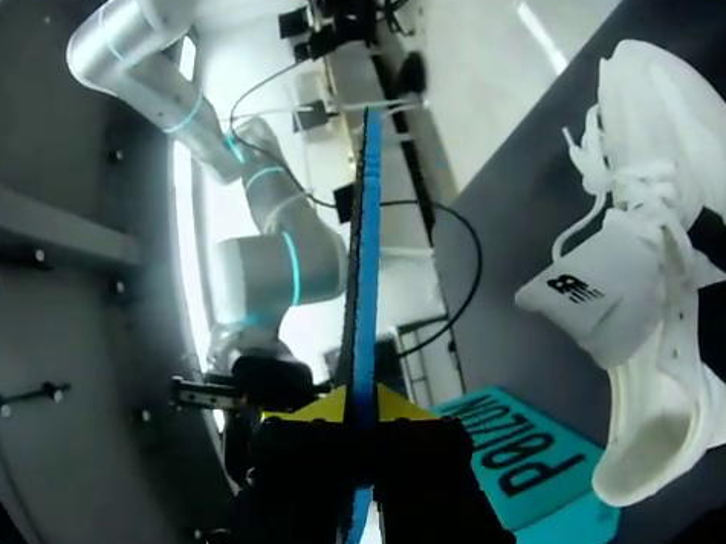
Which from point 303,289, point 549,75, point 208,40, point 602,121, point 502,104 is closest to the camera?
point 602,121

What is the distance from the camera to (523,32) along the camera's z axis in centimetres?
103.4

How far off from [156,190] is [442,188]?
2.900 metres

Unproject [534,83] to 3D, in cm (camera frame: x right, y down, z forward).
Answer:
(78.3, -85.8, 113.8)

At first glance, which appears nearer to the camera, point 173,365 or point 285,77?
point 173,365

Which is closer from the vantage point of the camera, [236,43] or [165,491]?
[165,491]

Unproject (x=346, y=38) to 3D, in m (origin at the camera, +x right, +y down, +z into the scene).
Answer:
(-0.151, -2.083, 2.341)

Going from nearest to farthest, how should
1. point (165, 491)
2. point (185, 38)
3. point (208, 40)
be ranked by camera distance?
point (165, 491)
point (185, 38)
point (208, 40)

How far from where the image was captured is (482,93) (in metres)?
1.622

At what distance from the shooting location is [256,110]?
3.255m

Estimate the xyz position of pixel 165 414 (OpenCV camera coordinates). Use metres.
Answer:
(-1.979, 1.446, 2.576)

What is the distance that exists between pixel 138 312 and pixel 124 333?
280mm

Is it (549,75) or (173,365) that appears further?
(173,365)

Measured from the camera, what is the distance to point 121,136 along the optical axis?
2745mm

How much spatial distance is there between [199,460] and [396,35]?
4770mm

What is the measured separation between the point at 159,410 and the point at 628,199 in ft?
11.755

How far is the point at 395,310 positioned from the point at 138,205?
2925mm

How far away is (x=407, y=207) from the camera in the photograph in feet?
10.565

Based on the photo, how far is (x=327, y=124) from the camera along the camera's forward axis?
10.321ft

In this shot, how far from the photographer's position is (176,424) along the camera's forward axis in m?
2.586

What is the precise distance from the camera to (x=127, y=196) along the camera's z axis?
275.9 centimetres

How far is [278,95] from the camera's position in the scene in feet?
10.750

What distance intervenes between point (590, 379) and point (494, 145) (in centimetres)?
174.8
